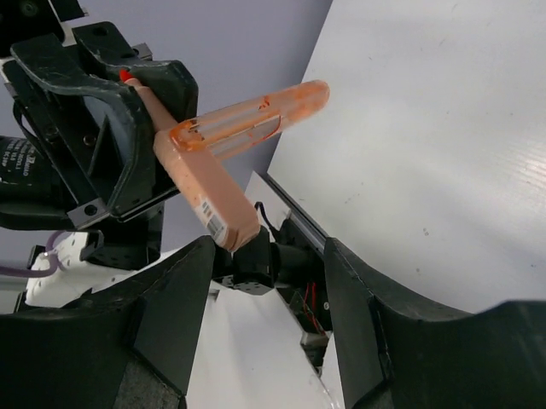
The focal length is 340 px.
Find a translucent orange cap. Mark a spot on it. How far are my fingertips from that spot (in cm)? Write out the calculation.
Where the fingertips would meet: at (267, 245), depth ≈ 14.9 cm
Translucent orange cap: at (234, 128), depth ≈ 12.4 cm
Forward = object depth - fingertip depth = 12.4 - 14.9 = -2.5 cm
Right of the fingertips ≈ -1.1 cm
Down from the fingertips ≈ -4.7 cm
Total distance = √(forward² + right² + down²) = √((-2.5)² + (-1.1)² + (-4.7)²) = 5.4 cm
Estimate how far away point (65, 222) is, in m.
0.25
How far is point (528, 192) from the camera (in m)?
0.27
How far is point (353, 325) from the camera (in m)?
0.09
